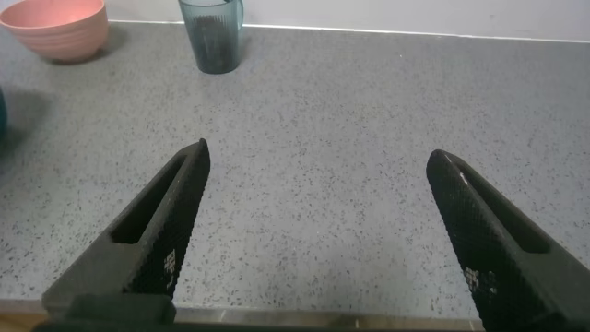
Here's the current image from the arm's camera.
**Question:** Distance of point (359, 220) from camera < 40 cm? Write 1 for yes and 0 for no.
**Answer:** 1

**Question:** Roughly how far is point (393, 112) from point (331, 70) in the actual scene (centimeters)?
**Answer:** 14.0 cm

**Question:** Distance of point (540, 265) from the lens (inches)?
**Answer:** 2.8 in

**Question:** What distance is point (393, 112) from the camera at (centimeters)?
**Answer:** 43.5 cm

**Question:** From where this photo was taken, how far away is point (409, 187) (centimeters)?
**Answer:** 33.9 cm

